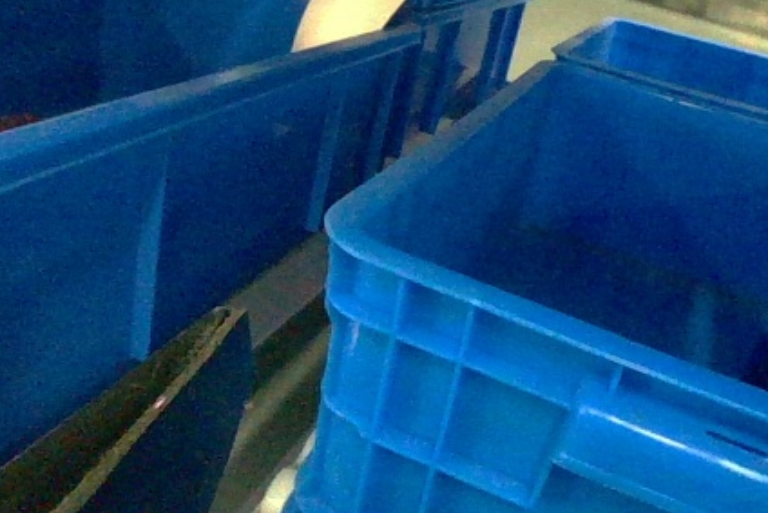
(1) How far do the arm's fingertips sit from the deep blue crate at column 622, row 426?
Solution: Roughly 15.5 cm.
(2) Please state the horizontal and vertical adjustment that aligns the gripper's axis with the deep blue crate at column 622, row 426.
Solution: Right: 3.5 cm / down: 12.7 cm.
